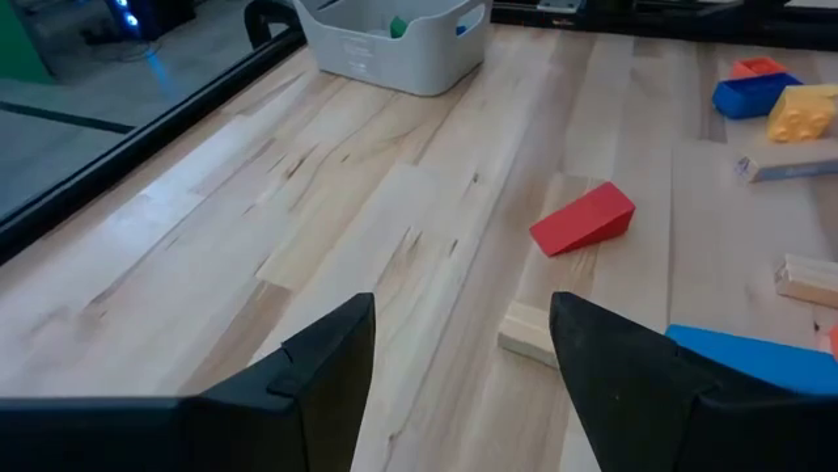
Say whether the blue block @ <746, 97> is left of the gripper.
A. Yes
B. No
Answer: B. No
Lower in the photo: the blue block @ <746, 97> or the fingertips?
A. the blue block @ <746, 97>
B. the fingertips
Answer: B. the fingertips
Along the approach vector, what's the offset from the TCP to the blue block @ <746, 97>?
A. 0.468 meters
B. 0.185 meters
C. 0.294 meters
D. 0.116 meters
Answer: C. 0.294 meters
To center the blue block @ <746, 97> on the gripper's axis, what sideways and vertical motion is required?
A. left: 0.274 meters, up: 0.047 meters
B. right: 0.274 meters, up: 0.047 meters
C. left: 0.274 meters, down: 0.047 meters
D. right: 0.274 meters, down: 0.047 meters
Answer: B. right: 0.274 meters, up: 0.047 meters
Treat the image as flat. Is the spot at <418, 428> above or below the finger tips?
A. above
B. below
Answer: B. below
